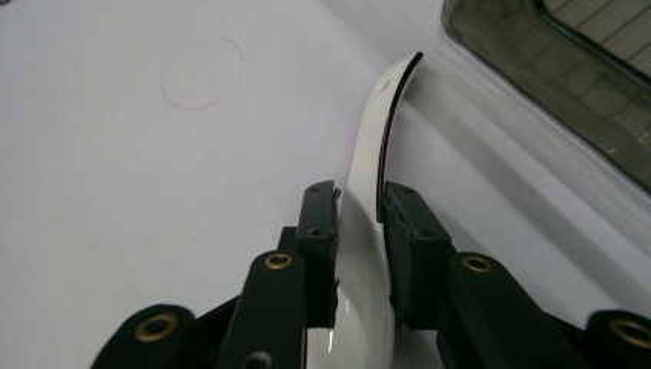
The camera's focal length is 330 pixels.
what is distance of point (x=283, y=85) to the camera
A rough figure will do.
Answer: About 14 centimeters
Tell me the distance between the camera and point (x=241, y=57). A rough figure will do.
Answer: About 15 centimeters
What's the range from the camera to point (x=438, y=271)? A rough figure will do.
Answer: About 7 centimeters
